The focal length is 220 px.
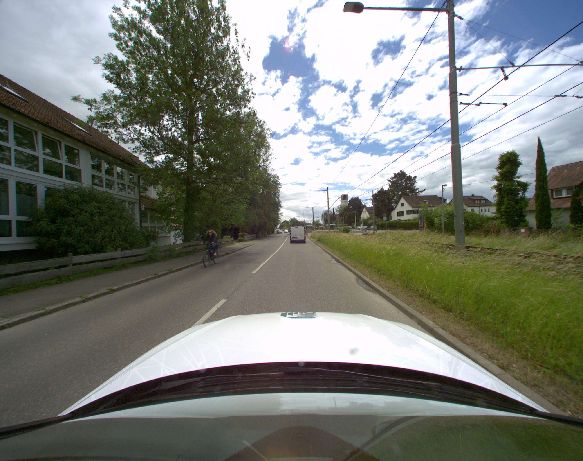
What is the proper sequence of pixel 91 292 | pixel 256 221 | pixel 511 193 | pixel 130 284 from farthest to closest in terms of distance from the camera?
pixel 256 221 → pixel 511 193 → pixel 130 284 → pixel 91 292

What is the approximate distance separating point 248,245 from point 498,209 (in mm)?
27381

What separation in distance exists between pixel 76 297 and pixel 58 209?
20.7ft

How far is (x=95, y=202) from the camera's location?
986cm

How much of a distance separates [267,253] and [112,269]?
7.91 metres

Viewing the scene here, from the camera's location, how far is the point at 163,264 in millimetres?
10441

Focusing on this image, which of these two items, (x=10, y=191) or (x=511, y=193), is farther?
(x=511, y=193)

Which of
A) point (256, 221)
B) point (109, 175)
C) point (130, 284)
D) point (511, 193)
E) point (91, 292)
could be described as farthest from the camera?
point (256, 221)

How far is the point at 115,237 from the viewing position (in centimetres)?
1010

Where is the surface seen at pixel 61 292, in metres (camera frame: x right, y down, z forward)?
(-6.33, 1.70, 5.91)

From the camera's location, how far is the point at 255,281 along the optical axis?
6560 mm

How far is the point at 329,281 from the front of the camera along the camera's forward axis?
20.8ft

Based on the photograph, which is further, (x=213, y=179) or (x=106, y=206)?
(x=213, y=179)

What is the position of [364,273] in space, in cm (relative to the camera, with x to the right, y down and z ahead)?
(219, 140, 694)

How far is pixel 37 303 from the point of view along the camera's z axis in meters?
4.96

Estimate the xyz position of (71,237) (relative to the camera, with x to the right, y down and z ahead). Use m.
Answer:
(-9.27, 0.33, 9.01)

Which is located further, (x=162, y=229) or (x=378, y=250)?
(x=162, y=229)

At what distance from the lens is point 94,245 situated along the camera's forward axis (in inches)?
370

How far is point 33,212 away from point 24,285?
418 cm

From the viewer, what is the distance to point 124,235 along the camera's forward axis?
10.6 m

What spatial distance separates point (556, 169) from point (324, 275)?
39.8m

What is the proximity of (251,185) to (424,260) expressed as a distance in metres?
13.7

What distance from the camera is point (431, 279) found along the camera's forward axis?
4.85 meters
